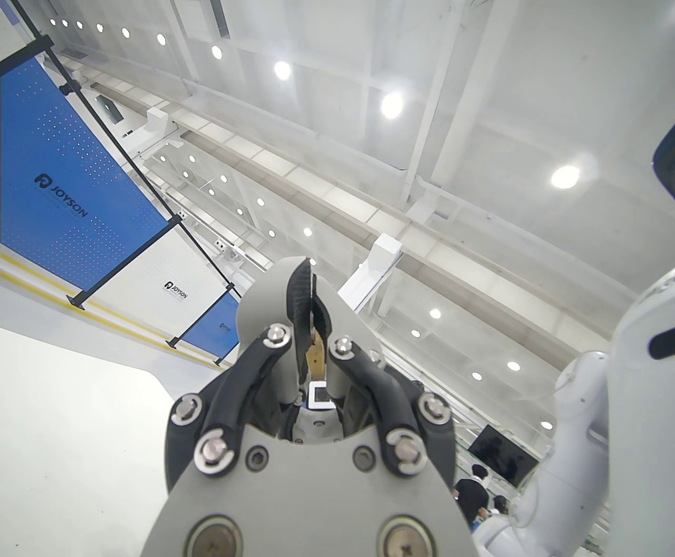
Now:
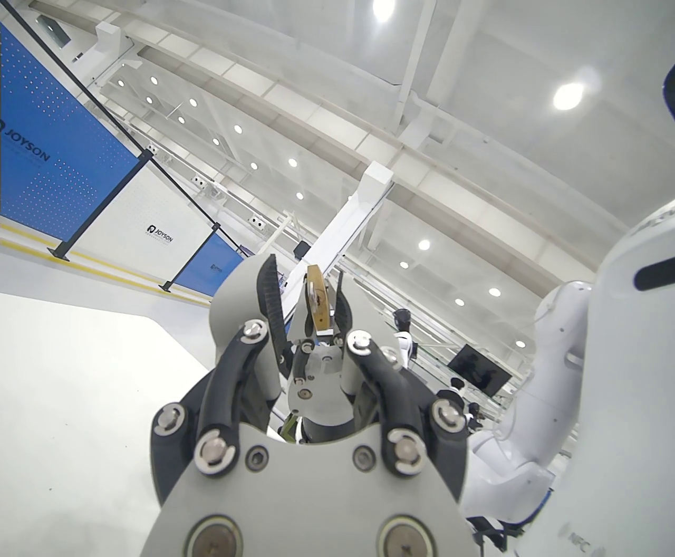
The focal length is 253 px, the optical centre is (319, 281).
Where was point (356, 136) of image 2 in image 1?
[367, 211]
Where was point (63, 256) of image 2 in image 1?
[80, 305]
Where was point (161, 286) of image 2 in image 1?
[168, 341]
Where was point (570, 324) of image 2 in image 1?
[590, 394]
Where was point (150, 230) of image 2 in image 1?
[167, 286]
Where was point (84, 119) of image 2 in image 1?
[125, 185]
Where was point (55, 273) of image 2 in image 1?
[68, 320]
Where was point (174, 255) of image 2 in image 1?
[186, 312]
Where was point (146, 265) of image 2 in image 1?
[158, 319]
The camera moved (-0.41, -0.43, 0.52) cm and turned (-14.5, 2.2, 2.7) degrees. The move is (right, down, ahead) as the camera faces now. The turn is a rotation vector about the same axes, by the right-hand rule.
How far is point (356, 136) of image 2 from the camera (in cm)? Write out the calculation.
Same point in image 1: (367, 211)
Lens distortion: small
Corrected for the turn = (367, 211) rotated by (14.5, -2.2, -2.7) degrees = (356, 134)
Parallax in y = 134 - 136 = -2 px, too small to triangulate
Estimated depth: about 577.7 cm
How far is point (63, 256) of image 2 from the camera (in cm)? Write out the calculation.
Same point in image 1: (80, 305)
Lens distortion: too large to triangulate
Estimated depth: about 197.5 cm
